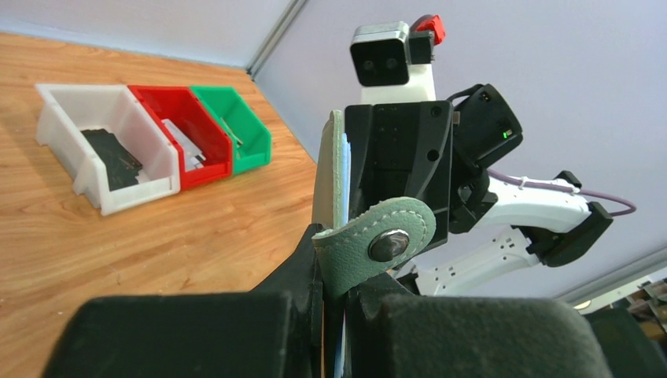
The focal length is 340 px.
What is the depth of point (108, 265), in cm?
42.8
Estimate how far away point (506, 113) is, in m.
0.293
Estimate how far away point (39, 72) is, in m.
0.533
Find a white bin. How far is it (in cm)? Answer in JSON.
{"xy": [82, 106], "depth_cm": 48.9}
